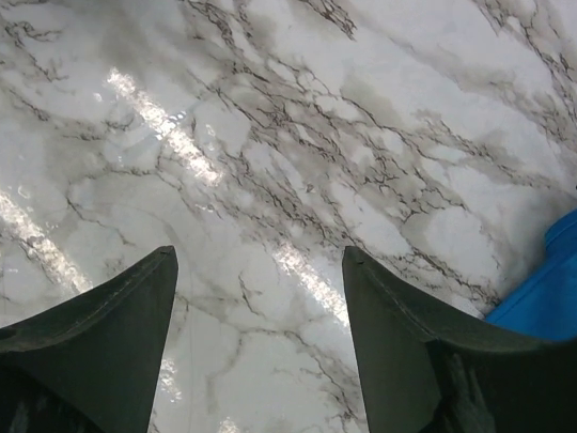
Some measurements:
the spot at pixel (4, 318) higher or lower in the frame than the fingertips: lower
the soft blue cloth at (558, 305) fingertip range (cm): 23.3
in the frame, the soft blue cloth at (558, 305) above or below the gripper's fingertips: below
